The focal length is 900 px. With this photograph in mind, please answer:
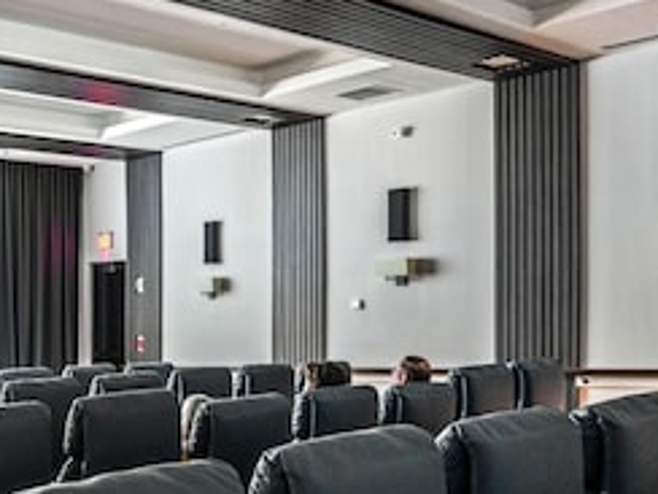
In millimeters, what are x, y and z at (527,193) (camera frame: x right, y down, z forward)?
(1541, -418, 8007)

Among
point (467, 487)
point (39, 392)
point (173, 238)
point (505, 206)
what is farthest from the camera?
point (173, 238)

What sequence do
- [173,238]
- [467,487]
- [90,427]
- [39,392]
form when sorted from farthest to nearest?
[173,238] → [39,392] → [90,427] → [467,487]

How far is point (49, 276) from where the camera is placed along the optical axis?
37.5 ft

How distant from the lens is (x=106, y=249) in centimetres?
1161

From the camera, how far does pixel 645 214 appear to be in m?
7.48

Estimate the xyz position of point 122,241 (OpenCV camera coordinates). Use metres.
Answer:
(-2.66, -0.08, 11.46)

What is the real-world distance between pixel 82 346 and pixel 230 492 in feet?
34.6

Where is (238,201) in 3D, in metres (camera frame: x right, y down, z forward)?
(-1.04, -0.51, 10.32)

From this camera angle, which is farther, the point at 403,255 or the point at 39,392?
the point at 403,255

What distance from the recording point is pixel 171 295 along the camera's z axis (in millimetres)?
10885

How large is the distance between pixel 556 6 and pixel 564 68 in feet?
3.69

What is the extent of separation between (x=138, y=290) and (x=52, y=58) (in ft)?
16.2

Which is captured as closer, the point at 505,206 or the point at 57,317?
the point at 505,206

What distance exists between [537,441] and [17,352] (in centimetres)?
954

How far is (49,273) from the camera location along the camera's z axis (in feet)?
37.5

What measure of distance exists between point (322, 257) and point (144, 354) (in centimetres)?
306

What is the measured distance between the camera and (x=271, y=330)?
9.91 metres

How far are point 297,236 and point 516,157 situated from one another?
2.47 meters

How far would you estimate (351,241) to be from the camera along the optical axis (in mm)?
9217

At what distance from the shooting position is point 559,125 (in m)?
7.86

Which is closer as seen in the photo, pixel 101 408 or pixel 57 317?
pixel 101 408

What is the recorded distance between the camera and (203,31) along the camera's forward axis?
7.29 m
